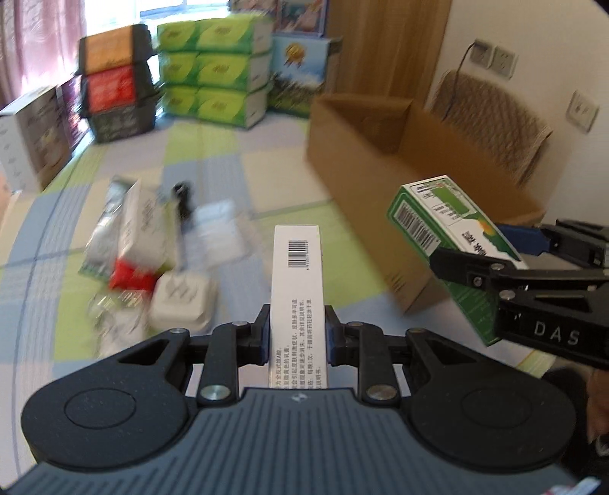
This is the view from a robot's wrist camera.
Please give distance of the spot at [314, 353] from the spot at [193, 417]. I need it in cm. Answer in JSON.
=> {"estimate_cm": 7.3}
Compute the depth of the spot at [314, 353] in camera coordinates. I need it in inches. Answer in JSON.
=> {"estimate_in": 4.6}
